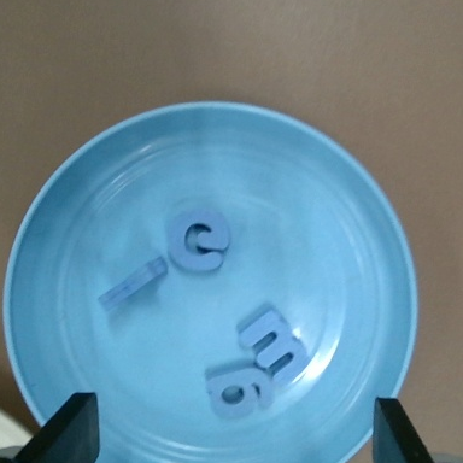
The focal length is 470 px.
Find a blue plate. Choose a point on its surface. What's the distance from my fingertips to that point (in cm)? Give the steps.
Where the fingertips would meet: pixel (237, 419), depth ≈ 16.4 cm
Blue plate: pixel (317, 252), depth ≈ 24.3 cm
Ahead = object depth − fingertip depth = 24.3 − 16.4 = 7.9 cm
Right of the fingertips ≈ 3.7 cm
Down from the fingertips ≈ -5.7 cm
Total distance = √(ahead² + right² + down²) = √(7.9² + 3.7² + (-5.7)²) = 10.4 cm
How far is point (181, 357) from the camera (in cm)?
24.3
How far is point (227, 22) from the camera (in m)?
0.24
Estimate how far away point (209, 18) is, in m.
0.24
